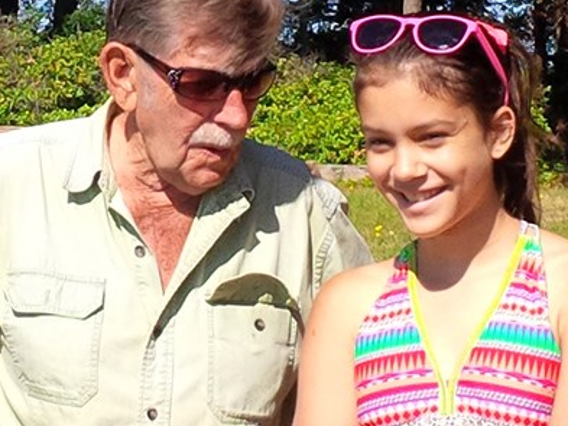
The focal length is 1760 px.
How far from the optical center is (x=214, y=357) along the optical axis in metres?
3.01

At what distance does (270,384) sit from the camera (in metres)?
3.06

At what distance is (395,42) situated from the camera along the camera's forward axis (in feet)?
8.57

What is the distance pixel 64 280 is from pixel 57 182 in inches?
7.4

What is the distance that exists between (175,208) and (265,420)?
0.41m

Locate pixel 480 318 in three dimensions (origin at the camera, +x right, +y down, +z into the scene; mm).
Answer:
(288, 155, 2573)

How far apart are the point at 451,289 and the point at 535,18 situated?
23.7 meters

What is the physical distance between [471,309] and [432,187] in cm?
19

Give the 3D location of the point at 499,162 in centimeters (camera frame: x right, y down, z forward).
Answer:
(33, -8, 270)

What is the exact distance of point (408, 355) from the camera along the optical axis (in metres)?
2.58

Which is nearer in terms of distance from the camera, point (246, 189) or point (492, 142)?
point (492, 142)

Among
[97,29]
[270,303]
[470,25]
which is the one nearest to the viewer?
[470,25]

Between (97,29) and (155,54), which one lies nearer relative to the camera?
(155,54)

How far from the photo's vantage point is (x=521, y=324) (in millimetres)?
2538

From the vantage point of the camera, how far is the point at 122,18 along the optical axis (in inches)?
121

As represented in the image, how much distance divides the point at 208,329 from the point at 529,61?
736 mm

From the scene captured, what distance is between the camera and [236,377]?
9.90ft

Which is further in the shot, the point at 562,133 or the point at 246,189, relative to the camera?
the point at 562,133

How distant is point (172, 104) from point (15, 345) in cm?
51

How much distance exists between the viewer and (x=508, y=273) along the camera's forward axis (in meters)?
2.60

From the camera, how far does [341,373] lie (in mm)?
2651

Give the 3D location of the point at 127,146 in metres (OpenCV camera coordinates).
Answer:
(-0.28, -0.12, 3.14)

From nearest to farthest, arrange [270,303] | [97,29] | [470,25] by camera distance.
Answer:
1. [470,25]
2. [270,303]
3. [97,29]
